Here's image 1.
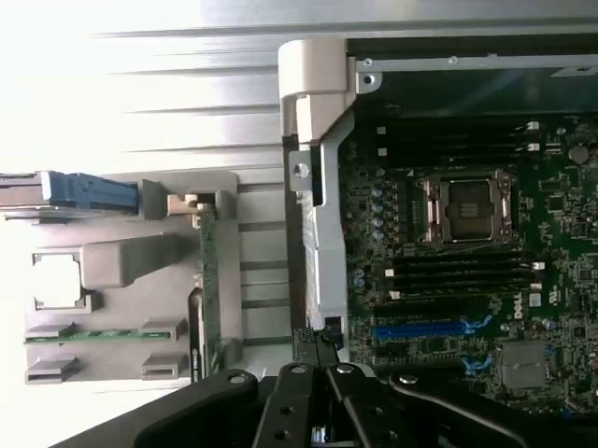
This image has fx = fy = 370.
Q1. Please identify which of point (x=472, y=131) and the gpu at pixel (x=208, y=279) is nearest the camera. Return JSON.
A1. {"value": "gpu at pixel (x=208, y=279)"}

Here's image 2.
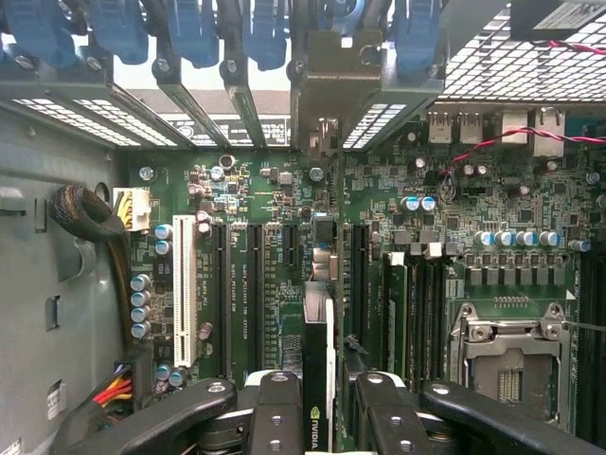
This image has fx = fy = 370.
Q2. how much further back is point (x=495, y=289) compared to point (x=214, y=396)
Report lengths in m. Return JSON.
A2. {"value_m": 0.135}

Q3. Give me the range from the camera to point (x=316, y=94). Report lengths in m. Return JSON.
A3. {"value_m": 0.122}

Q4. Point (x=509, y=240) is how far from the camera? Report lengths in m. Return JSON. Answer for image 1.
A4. {"value_m": 0.362}

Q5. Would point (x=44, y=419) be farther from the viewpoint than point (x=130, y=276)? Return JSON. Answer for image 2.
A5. {"value": false}

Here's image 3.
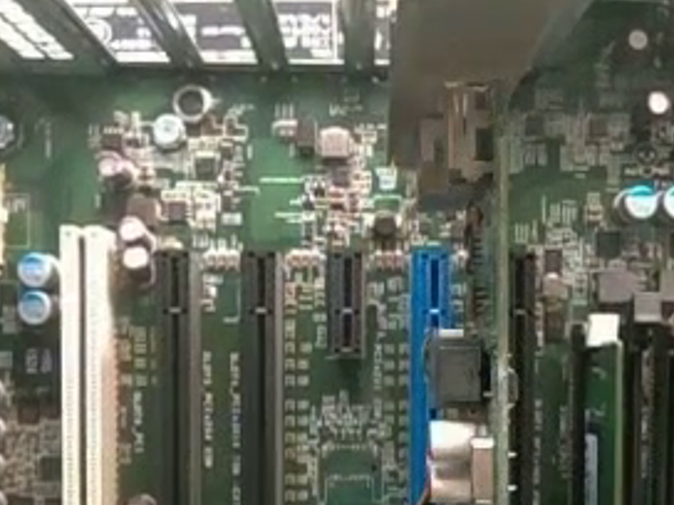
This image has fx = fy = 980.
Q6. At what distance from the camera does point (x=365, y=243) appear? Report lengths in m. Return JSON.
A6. {"value_m": 0.242}

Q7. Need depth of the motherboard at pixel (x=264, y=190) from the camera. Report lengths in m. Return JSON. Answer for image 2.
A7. {"value_m": 0.222}

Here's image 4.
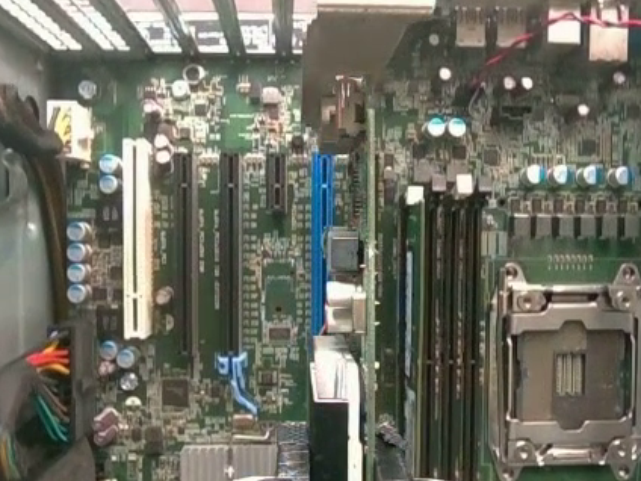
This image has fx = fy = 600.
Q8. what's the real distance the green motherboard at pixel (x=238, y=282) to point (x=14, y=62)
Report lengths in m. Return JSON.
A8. {"value_m": 0.126}

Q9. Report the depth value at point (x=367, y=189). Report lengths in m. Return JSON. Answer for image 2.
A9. {"value_m": 0.223}

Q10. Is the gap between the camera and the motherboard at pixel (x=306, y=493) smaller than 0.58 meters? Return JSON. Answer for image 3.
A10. {"value": true}

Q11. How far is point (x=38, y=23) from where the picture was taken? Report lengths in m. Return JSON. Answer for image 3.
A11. {"value_m": 0.212}

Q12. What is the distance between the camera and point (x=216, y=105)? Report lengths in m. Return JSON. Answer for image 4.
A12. {"value_m": 0.270}

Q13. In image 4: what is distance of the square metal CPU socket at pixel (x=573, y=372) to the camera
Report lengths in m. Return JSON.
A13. {"value_m": 0.276}

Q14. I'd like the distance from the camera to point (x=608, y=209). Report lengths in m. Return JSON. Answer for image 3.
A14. {"value_m": 0.241}

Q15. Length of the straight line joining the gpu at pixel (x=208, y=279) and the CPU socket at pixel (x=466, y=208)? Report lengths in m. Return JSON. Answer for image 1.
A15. {"value_m": 0.254}

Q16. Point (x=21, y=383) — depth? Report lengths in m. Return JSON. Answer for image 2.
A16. {"value_m": 0.143}

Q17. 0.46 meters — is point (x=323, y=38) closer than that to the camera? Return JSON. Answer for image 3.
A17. {"value": true}

